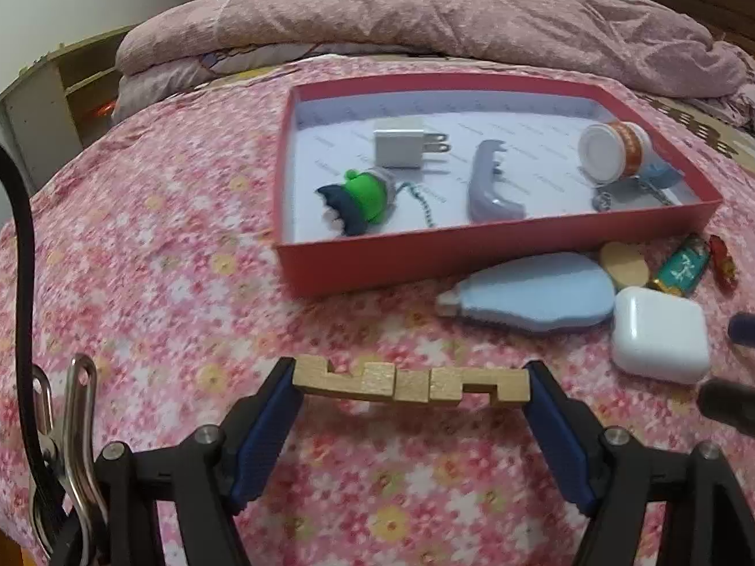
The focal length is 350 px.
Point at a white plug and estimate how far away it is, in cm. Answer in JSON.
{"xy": [400, 148], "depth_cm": 19.2}
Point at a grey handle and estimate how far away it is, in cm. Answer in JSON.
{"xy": [489, 191], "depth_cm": 16.7}
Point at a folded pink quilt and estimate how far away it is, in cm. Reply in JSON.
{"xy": [423, 16], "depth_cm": 54.8}
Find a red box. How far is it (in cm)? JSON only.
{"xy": [481, 251], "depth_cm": 14.3}
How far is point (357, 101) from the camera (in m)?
0.24
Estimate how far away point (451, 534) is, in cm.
9.2
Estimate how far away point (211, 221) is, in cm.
17.2
